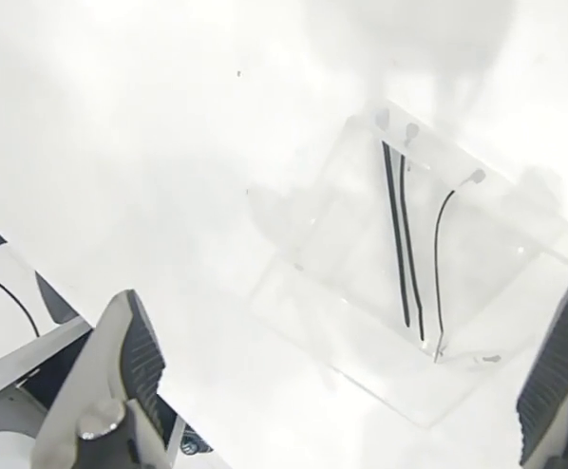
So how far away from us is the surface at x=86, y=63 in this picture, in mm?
208 millimetres

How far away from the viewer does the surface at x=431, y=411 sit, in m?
0.208 metres

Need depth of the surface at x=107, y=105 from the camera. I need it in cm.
21.4 centimetres

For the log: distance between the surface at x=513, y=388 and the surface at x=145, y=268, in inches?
8.0 inches

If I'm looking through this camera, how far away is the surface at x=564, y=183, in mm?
142 millimetres

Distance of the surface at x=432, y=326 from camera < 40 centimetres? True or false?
true

